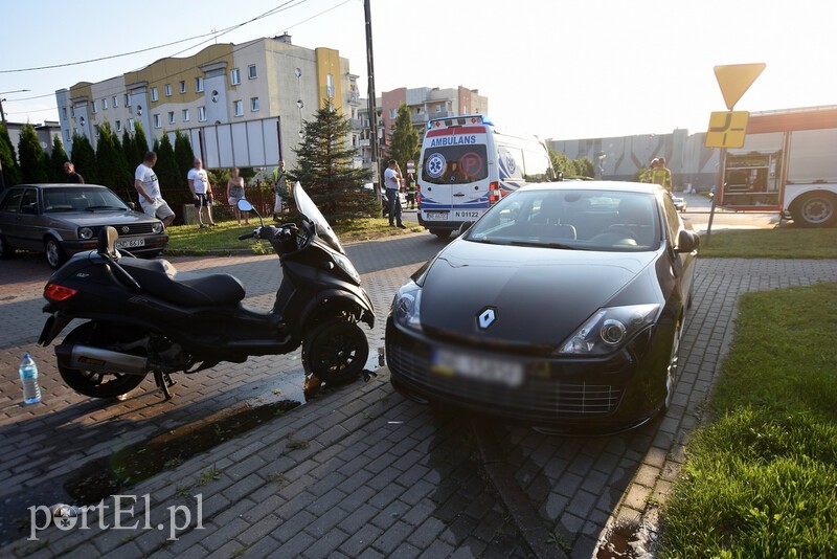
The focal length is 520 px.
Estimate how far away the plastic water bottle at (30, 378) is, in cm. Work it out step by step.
Opposite edges: (25, 353), (33, 404)
Physical span ≈ 40.0 cm
Span in the image = √((33 − 25)² + (404 − 353)²) = 52 px
Distance = focal length × physical span ÷ span in the image = 520 × 40.0 ÷ 52 = 400.0 cm
